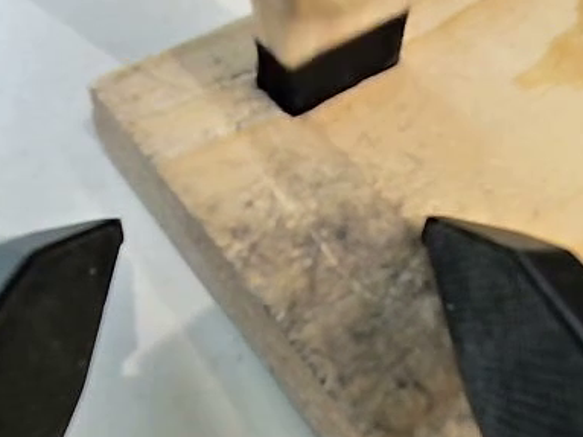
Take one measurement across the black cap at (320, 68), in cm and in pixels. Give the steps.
Real span ≈ 3.8 cm
Endpoints: (256, 81), (399, 54)
Span in pixels = √((399 − 256)² + (81 − 54)²) = 146 px
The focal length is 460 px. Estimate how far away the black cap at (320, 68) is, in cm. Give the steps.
Depth = focal length × real span ÷ span in pixels = 460 × 3.8 ÷ 146 = 12.0 cm
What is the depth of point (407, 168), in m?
0.109
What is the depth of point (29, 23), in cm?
14.5
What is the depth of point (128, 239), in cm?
11.6
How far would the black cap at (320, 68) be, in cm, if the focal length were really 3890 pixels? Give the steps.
Depth = focal length × real span ÷ span in pixels = 3890 × 3.8 ÷ 146 = 101.2 cm
